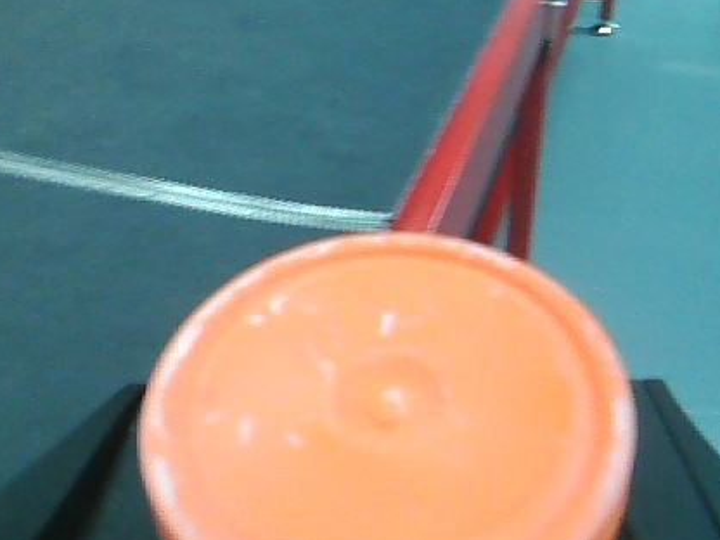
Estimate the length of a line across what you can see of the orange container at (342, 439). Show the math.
Real size ~ 4.9 cm
Endpoints: (139, 439), (634, 439)
Apparent size = 634 - 139 = 495 px
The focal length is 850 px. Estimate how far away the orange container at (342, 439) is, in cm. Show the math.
Depth = focal length * real size / apparent size = 850 * 4.9 / 495 = 8.4 cm
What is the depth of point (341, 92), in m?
0.83
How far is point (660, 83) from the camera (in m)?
2.21
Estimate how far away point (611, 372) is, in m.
0.09
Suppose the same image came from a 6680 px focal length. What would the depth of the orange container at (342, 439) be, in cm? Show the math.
Depth = focal length * real size / apparent size = 6680 * 4.9 / 495 = 66.1 cm
